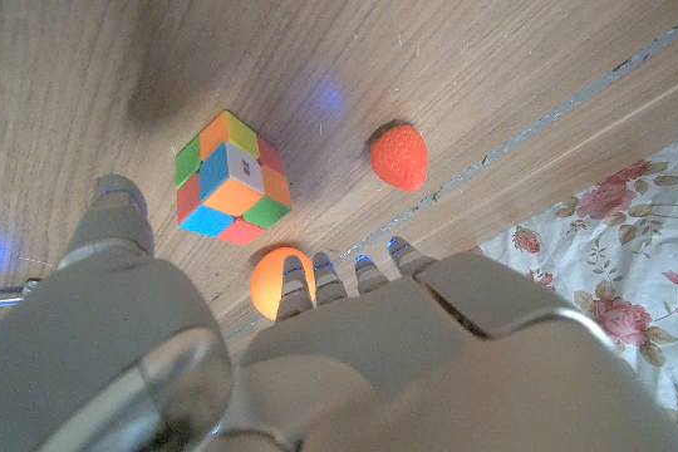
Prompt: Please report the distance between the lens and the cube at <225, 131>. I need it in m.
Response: Approximately 0.157 metres

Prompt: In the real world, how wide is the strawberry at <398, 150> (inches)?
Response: Approximately 1.6 inches

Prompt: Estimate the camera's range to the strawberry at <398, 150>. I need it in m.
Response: Approximately 0.196 metres

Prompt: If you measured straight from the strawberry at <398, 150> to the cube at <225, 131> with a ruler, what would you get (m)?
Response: Approximately 0.114 metres

